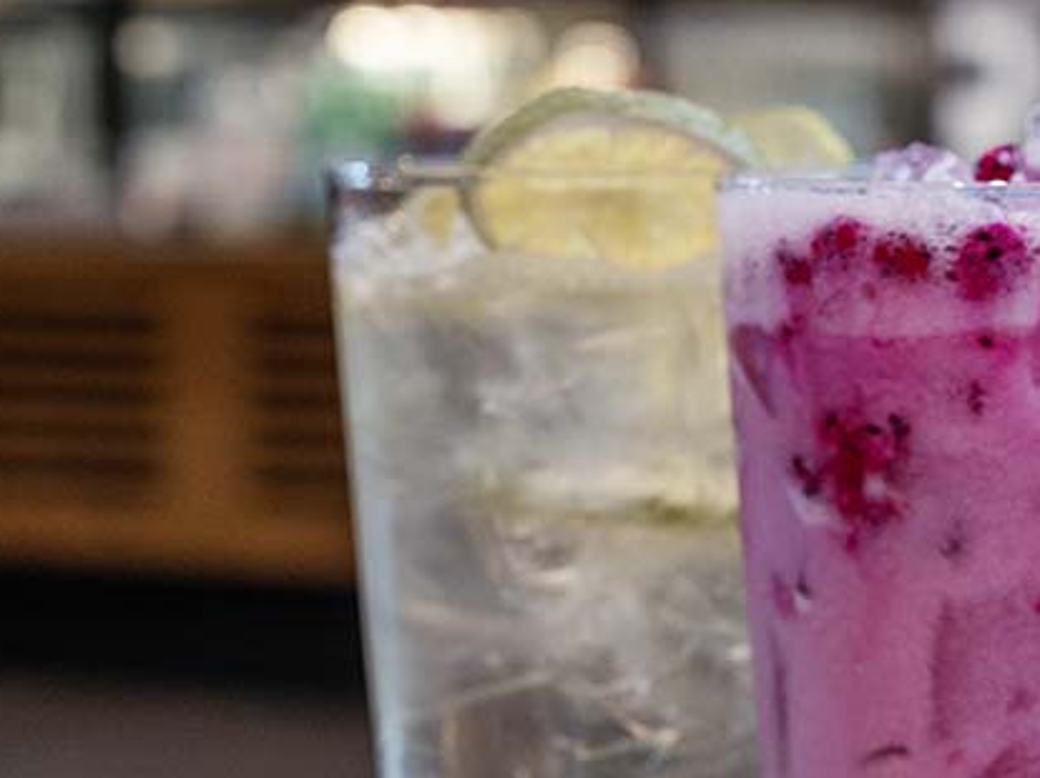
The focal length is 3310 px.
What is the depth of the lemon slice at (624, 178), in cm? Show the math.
Opposite edges: (484, 133), (753, 164)
True size ≈ 10.1 cm
Size in pixels = √((753 - 484)² + (164 - 133)²) = 271 px
Distance = focal length × true size / size in pixels = 3310 × 10.1 / 271 = 123.4 cm
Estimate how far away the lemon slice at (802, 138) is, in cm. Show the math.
Opposite edges: (740, 136), (845, 138)
True size ≈ 4.1 cm
Size in pixels = √((845 - 740)² + (138 - 136)²) = 105 px
Distance = focal length × true size / size in pixels = 3310 × 4.1 / 105 = 129.2 cm
